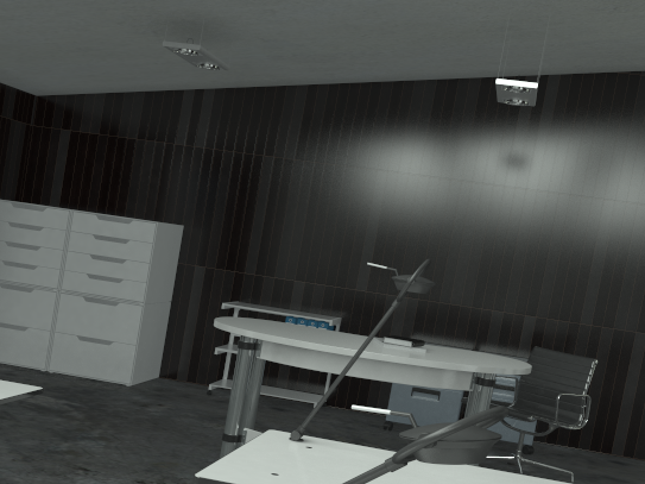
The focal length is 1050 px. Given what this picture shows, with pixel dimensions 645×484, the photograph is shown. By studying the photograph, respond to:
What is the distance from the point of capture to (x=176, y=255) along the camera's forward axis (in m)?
7.85

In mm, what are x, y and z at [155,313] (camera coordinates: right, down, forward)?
(-1210, 516, 7586)

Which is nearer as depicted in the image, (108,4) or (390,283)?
(108,4)

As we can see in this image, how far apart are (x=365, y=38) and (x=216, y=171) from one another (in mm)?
2019

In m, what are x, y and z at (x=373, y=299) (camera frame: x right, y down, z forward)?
(0.37, 0.42, 7.65)

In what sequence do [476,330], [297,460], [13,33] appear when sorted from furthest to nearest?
1. [476,330]
2. [13,33]
3. [297,460]

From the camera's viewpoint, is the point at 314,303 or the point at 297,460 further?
the point at 314,303

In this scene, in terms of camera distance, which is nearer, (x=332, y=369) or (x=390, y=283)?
(x=332, y=369)

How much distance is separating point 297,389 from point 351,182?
5.15 ft

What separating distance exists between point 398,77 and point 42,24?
106 inches

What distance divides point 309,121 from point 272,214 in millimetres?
727

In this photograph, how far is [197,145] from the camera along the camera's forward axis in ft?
26.0

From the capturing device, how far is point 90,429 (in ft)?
18.7

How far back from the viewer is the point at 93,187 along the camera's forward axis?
26.4 ft

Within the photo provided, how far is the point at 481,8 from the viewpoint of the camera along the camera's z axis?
221 inches

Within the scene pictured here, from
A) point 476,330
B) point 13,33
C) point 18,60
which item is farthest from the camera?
point 476,330

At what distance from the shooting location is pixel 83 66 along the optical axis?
277 inches

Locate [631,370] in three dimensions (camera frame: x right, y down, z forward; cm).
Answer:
(216, 90, 732)

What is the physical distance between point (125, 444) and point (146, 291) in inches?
78.8

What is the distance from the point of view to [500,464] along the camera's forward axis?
642 centimetres

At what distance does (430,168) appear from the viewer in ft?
25.0

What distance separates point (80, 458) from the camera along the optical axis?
5027mm

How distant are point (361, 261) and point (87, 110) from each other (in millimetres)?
2403
